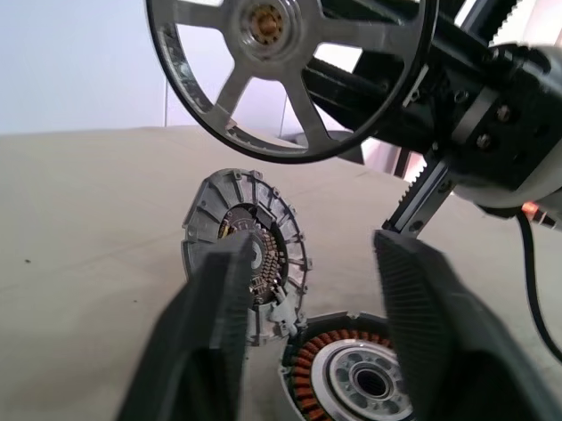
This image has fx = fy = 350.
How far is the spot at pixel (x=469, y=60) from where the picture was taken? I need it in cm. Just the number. 11.1
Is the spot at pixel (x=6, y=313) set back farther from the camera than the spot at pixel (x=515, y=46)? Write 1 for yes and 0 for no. 1
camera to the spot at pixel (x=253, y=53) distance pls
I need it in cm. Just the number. 9.6
